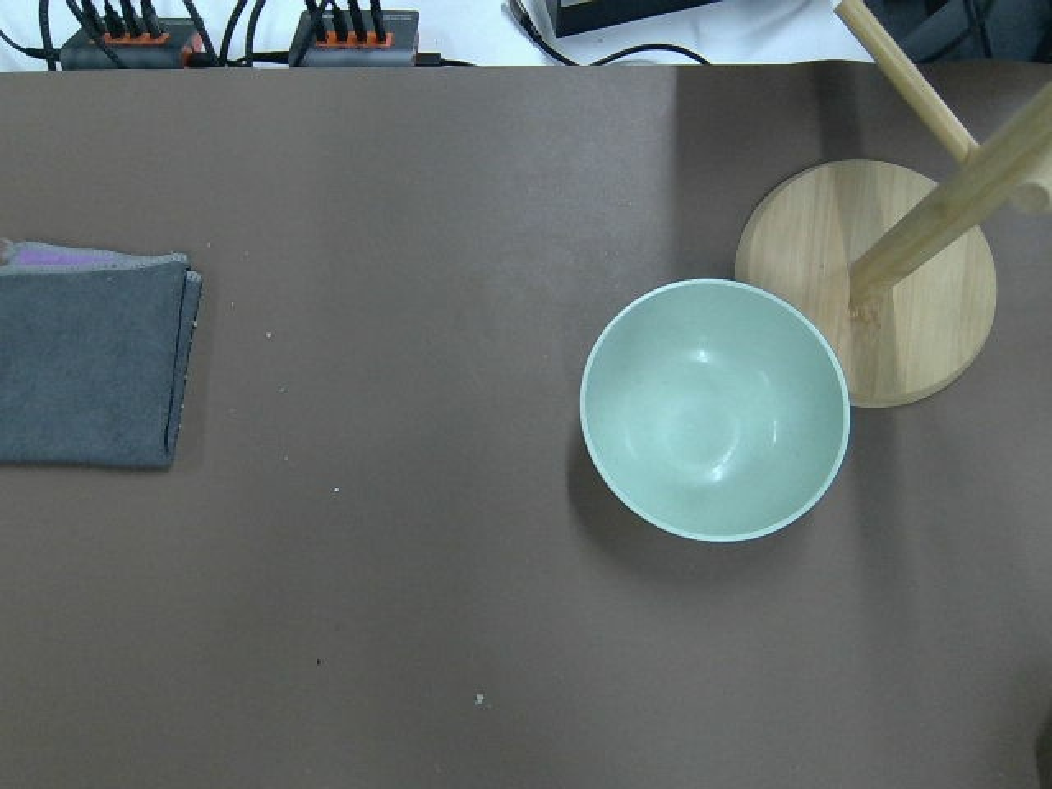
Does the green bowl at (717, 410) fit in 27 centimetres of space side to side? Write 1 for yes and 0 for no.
1
